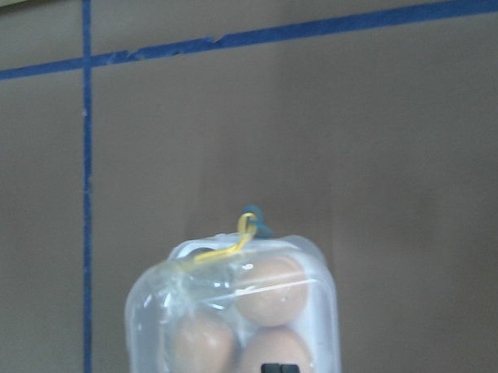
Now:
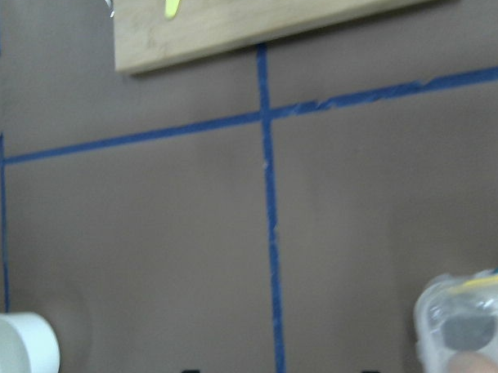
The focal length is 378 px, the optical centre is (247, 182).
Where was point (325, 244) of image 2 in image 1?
[127, 197]
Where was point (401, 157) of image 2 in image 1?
[193, 114]
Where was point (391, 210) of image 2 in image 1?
[181, 167]
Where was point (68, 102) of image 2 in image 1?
out of view
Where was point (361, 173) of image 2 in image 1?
[159, 128]
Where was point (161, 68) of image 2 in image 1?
[5, 7]
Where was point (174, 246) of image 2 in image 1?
[10, 190]
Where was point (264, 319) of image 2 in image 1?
[77, 267]
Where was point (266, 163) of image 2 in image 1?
[84, 112]
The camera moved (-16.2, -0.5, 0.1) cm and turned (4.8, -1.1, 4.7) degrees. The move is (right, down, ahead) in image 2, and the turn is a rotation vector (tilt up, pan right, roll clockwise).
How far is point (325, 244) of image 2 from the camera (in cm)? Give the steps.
Match in image 1: (127, 197)
Lens distortion: small
With the camera's turn undone = (127, 197) rotated by (-4.8, 1.1, -4.7) degrees = (137, 238)
Disparity in x = 137 − 325 = -188 px
Pixels from centre = 137 − 247 = -110 px
Depth = (focal length × move right − pixels from centre × move ahead) ÷ disparity = (378 × (-16.2) − (-110) × 0.1) ÷ (-188) = (-6123.6 − (-11)) ÷ (-188) = -6112.6 ÷ (-188) = 32.5 cm
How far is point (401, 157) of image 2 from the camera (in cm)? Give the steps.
Match in image 1: (193, 114)
Lens distortion: small
With the camera's turn undone = (193, 114) rotated by (-4.8, 1.1, -4.7) degrees = (197, 151)
Disparity in x = 197 − 401 = -204 px
Pixels from centre = 197 − 247 = -50 px
Depth = (focal length × move right − pixels from centre × move ahead) ÷ disparity = (378 × (-16.2) − (-50) × 0.1) ÷ (-204) = (-6123.6 − (-5)) ÷ (-204) = -6118.6 ÷ (-204) = 30.0 cm
